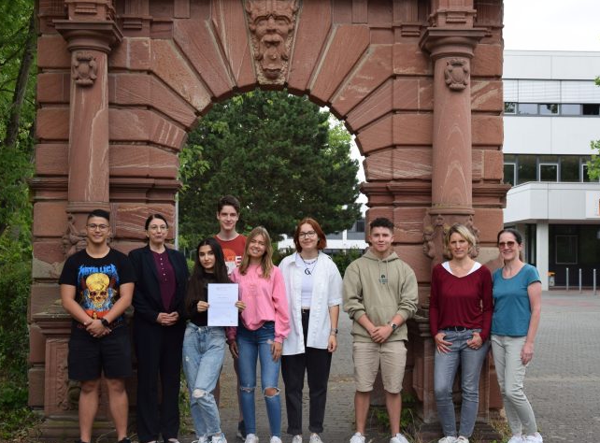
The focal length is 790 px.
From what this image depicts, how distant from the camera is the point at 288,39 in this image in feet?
26.1

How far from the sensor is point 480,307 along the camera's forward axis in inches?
269

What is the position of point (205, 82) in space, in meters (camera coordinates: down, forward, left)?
(-1.40, 7.94, 0.96)

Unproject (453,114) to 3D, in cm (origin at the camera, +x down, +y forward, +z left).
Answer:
(-102, 751, -146)

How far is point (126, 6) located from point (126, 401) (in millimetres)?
3877

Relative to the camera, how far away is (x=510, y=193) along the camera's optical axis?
123 ft

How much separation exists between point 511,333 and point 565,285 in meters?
32.0

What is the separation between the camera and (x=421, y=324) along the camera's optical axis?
7195mm

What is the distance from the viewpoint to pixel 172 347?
682 centimetres

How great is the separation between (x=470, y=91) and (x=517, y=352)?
267 cm

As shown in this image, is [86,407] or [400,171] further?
[400,171]

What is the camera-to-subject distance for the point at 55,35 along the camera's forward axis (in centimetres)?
778

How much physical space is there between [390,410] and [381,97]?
10.2 feet

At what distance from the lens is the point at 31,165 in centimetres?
1136

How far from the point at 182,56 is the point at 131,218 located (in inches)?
67.4

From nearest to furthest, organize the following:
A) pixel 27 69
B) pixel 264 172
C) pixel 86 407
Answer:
1. pixel 86 407
2. pixel 27 69
3. pixel 264 172

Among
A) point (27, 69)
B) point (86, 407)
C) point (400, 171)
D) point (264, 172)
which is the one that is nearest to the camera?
point (86, 407)

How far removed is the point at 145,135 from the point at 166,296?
1.89 meters

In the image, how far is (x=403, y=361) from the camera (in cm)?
679

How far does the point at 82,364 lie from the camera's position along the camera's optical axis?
6.47 metres

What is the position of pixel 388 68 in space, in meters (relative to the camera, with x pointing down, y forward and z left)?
(-1.54, 7.97, -0.89)

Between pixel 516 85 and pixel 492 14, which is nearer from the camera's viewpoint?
pixel 492 14

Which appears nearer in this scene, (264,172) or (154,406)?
(154,406)
